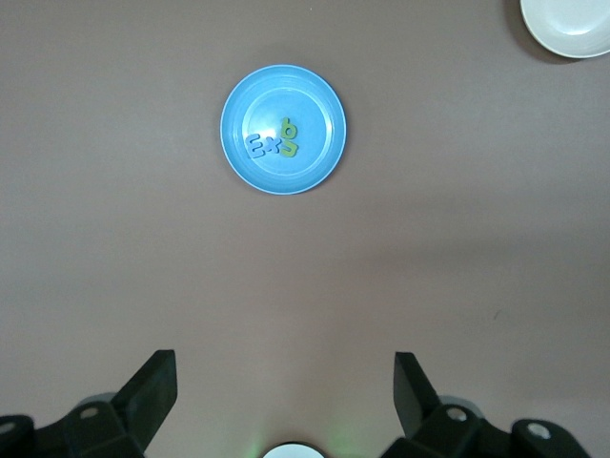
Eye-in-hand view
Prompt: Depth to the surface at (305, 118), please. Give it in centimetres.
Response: Depth: 59.5 centimetres.

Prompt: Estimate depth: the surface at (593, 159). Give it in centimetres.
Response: Depth: 60.2 centimetres.

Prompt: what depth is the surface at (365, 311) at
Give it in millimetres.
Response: About 661 millimetres from the camera.

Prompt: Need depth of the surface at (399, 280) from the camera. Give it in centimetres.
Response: It's roughly 64.9 centimetres from the lens.

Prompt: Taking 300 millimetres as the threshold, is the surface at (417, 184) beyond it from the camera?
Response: yes

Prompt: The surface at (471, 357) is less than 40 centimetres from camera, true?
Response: no

